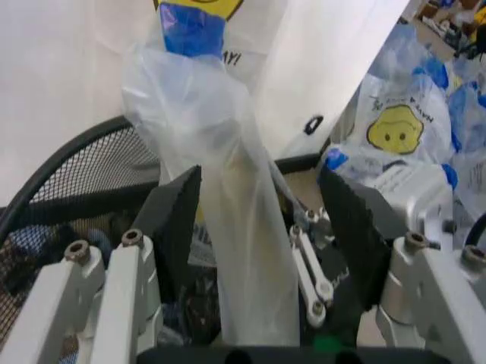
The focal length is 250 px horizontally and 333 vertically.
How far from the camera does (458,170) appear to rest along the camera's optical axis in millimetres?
691

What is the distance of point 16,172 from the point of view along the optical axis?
367mm

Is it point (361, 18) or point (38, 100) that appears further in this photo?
point (361, 18)

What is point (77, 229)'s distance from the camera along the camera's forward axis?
1.541ft

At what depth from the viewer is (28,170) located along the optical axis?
1.225 feet

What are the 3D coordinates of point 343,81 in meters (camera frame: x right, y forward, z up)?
(0.265, 0.627, 0.194)

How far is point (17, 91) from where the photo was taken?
0.302 meters

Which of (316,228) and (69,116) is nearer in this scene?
(316,228)

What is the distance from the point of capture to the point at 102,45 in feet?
1.026

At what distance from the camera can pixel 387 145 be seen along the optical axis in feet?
2.038

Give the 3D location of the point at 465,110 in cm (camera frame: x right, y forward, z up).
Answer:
(68.0, 73.4, 16.0)

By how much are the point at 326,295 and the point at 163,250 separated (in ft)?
0.363

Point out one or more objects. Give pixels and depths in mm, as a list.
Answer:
- trash bin (71, 182): 427 mm

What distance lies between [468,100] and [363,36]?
18.13 inches

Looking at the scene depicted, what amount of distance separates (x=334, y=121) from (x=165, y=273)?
2.412 feet

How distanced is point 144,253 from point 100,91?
34.1cm

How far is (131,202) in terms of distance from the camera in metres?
0.517

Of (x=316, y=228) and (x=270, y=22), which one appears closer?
(x=316, y=228)
